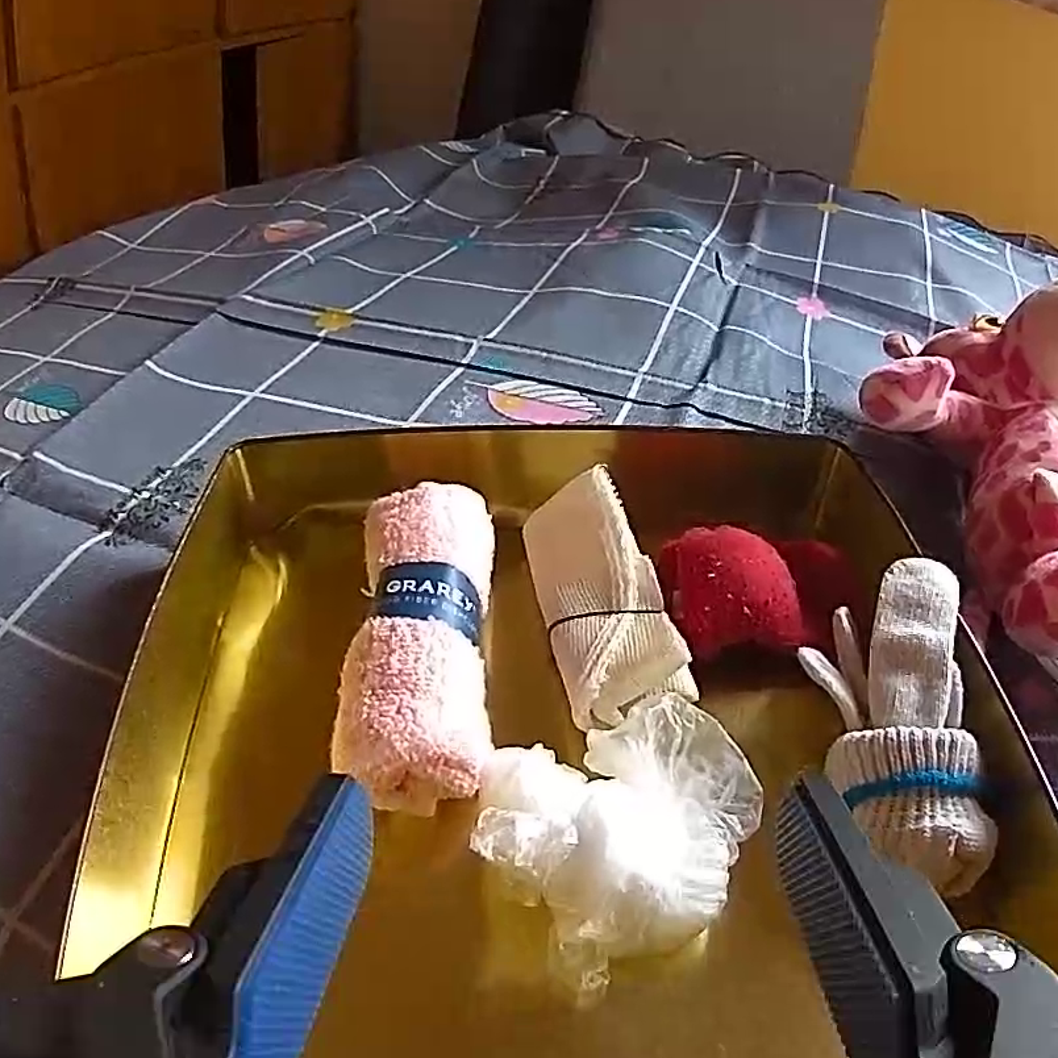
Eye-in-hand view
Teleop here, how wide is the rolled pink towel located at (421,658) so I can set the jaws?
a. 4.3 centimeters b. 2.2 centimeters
a
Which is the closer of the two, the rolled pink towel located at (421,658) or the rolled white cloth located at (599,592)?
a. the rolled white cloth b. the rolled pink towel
b
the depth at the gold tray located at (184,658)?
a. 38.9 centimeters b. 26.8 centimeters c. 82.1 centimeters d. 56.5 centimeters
b
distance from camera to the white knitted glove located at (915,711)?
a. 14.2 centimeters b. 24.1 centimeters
b
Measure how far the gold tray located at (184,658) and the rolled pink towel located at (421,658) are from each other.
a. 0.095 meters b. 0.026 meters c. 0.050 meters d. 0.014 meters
a
